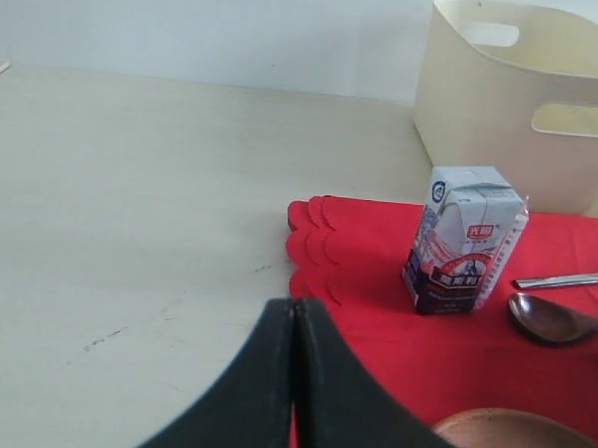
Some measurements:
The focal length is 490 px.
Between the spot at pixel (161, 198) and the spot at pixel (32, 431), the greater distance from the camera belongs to the spot at pixel (161, 198).
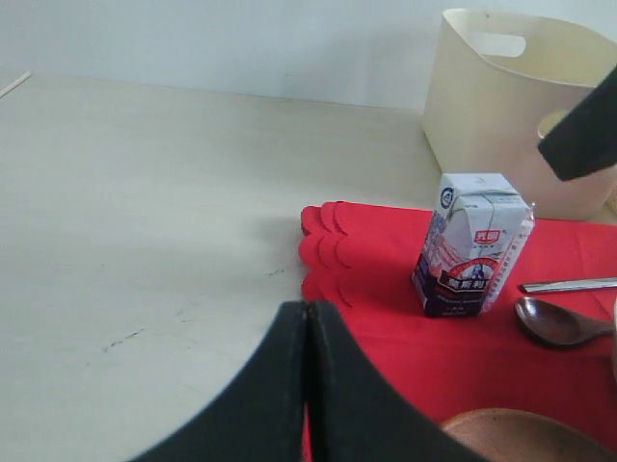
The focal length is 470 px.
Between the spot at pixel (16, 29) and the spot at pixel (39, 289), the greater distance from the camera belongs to the spot at pixel (16, 29).
